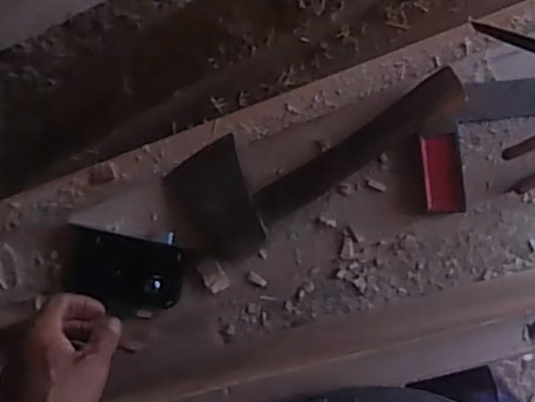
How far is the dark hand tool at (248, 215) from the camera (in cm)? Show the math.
Opposite edges: (186, 250), (452, 69)
Actual size across the view ~ 31.0 cm
Size in the image = sqrt((452 - 186)**2 + (250 - 69)**2) = 322 px
Focal length ~ 680 px
Depth = focal length * actual size / size in the image = 680 * 31.0 / 322 = 65.5 cm
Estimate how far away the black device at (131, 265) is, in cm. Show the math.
Opposite edges: (61, 262), (183, 285)
Actual size across the view ~ 12.3 cm
Size in the image = sqrt((183 - 61)**2 + (285 - 262)**2) = 124 px
Depth = focal length * actual size / size in the image = 680 * 12.3 / 124 = 67.5 cm
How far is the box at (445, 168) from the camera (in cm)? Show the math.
Opposite edges: (438, 133), (447, 215)
Actual size across the view ~ 7.9 cm
Size in the image = sqrt((447 - 438)**2 + (215 - 133)**2) = 82 px
Depth = focal length * actual size / size in the image = 680 * 7.9 / 82 = 65.5 cm
